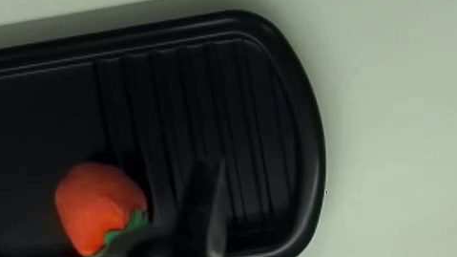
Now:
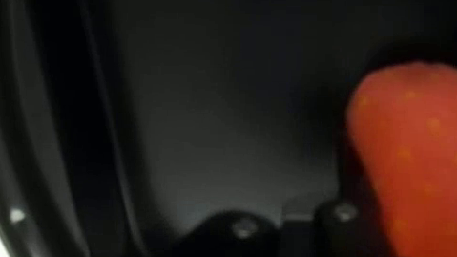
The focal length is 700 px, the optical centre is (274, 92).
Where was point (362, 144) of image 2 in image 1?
[57, 202]
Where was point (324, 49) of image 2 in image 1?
[52, 165]
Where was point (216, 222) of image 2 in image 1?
on the gripper
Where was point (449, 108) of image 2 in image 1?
[88, 188]
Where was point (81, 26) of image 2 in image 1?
out of view
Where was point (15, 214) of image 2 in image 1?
out of view
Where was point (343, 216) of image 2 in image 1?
on the gripper
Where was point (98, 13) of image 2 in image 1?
out of view
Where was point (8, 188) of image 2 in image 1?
out of view
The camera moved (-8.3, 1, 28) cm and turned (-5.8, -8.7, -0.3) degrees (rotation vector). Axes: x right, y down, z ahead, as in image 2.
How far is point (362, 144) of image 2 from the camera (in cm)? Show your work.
Same point in image 1: (57, 202)
Lens distortion: small
Corrected for the turn = (57, 202) rotated by (5.8, 8.7, 0.3) degrees = (170, 127)
Shift in x = 170 − 362 = -192 px
Pixels from centre = 170 − 274 = -104 px
Depth = (focal length × move right − pixels from centre × move ahead) ÷ shift = (700 × (-8.3) − (-104) × 28) ÷ (-192) = (-5810 − (-2912)) ÷ (-192) = -2898 ÷ (-192) = 15.1 cm
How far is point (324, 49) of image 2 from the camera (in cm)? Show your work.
Same point in image 1: (52, 165)
Lens distortion: small
Corrected for the turn = (52, 165) rotated by (5.8, 8.7, 0.3) degrees = (165, 92)
Shift in x = 165 − 324 = -159 px
Pixels from centre = 165 − 274 = -109 px
Depth = (focal length × move right − pixels from centre × move ahead) ÷ shift = (700 × (-8.3) − (-109) × 28) ÷ (-159) = (-5810 − (-3052)) ÷ (-159) = -2758 ÷ (-159) = 17.3 cm
